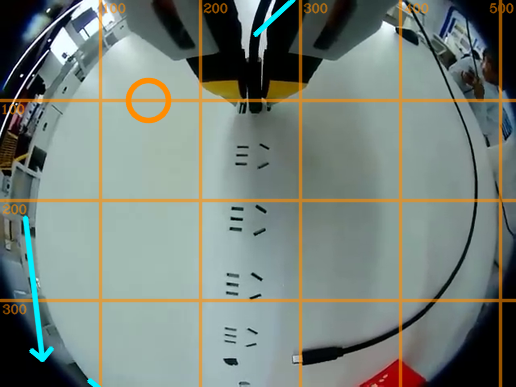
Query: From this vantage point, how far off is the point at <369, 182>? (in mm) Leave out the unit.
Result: 103
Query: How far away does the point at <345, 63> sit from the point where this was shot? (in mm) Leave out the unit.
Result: 139
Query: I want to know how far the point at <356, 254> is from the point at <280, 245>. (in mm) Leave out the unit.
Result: 52
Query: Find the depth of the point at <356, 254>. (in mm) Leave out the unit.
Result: 91
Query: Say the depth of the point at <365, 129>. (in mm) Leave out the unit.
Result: 114
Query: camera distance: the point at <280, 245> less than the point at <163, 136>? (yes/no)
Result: yes
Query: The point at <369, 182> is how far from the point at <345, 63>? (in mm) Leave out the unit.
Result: 142
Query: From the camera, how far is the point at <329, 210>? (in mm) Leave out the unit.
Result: 101
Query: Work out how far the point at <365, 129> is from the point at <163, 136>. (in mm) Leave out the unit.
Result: 168
